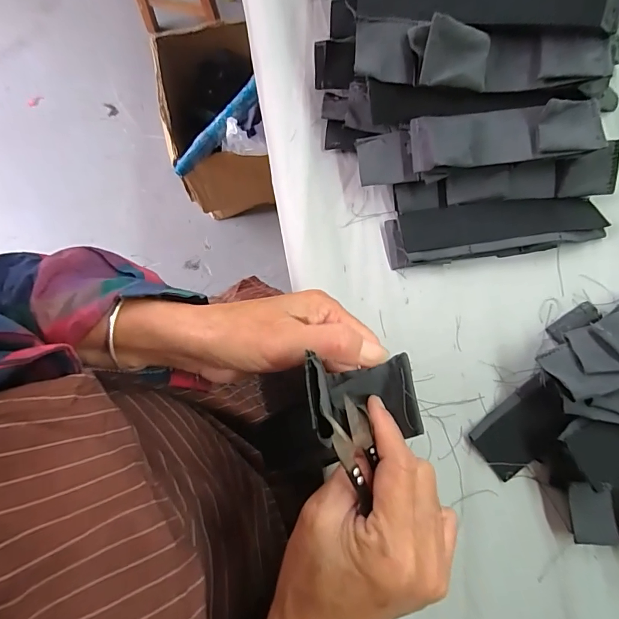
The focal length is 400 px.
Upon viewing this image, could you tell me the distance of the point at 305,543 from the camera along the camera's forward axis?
0.196 m

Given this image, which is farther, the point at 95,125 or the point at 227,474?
the point at 95,125

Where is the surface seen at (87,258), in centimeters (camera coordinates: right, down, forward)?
(-14.7, -3.4, 28.3)

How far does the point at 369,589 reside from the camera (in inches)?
6.78

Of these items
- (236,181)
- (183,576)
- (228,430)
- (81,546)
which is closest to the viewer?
(81,546)

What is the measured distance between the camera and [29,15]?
1404 mm

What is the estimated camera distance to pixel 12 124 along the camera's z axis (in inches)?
59.60

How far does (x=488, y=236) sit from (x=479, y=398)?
0.140 metres

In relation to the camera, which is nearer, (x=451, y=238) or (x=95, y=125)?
(x=451, y=238)

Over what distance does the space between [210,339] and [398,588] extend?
0.489ft

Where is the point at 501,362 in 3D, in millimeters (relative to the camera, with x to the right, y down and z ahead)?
(162, 45, 324)

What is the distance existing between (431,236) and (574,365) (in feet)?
0.499

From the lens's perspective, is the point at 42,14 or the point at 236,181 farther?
the point at 42,14

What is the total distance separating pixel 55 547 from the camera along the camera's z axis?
170 millimetres

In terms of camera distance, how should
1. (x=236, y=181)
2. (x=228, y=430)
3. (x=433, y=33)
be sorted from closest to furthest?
(x=433, y=33) < (x=228, y=430) < (x=236, y=181)

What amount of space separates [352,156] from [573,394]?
28.0cm

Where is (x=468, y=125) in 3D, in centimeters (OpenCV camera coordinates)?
(13.3, -15.3, 32.2)

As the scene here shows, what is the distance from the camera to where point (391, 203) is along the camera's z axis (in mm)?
369

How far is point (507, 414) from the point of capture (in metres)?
0.307

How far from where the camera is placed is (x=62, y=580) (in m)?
0.174

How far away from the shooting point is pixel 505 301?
341 mm

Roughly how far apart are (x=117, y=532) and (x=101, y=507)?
0.045 ft
